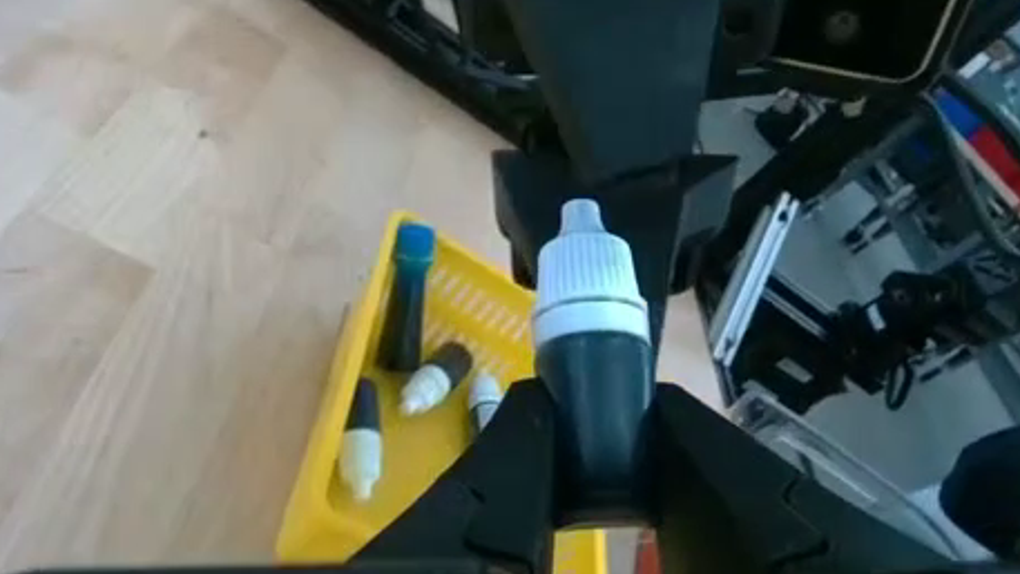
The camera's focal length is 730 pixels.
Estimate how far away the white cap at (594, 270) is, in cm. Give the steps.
Physical size ≈ 1.4 cm
Opposite edges: (539, 273), (632, 269)
Size in pixels = √((632 - 539)² + (273 - 269)²) = 93 px
Depth = focal length · physical size / size in pixels = 730 · 1.4 / 93 = 11.0 cm
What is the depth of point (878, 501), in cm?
35.6
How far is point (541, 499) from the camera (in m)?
0.071
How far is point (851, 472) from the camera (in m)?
0.350
